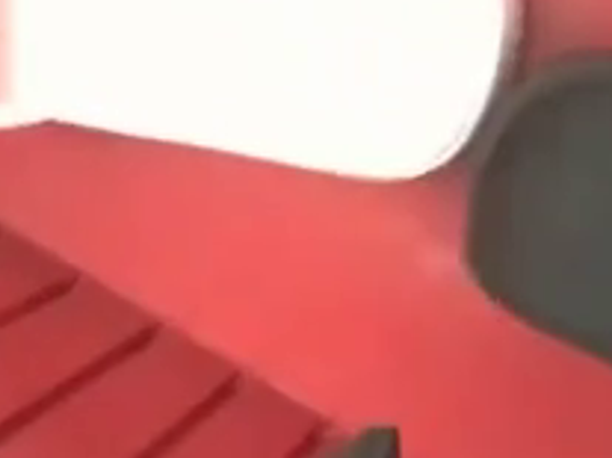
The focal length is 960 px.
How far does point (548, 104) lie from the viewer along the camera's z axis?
0.231 m

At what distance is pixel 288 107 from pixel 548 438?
0.121 metres

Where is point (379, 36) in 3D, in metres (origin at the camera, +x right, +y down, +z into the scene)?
(0.019, -0.046, 0.236)

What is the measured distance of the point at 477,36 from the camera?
22.6cm

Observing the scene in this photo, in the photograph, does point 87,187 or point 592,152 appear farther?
point 87,187

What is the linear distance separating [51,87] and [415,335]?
12.0 cm

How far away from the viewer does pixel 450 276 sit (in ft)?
0.903

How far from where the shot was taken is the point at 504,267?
0.819 feet

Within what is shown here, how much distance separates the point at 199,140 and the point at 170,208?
51 millimetres

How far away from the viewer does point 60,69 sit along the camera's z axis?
0.272m

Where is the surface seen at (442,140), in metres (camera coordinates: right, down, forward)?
(0.034, -0.022, 0.235)

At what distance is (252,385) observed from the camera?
308mm

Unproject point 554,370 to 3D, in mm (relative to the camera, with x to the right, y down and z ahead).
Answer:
(72, 41, 268)

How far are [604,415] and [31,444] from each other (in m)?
0.155

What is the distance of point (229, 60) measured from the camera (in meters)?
0.255

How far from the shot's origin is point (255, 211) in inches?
11.74

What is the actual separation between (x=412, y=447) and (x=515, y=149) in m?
0.106

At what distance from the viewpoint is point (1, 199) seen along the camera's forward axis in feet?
1.099

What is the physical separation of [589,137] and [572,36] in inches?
1.32
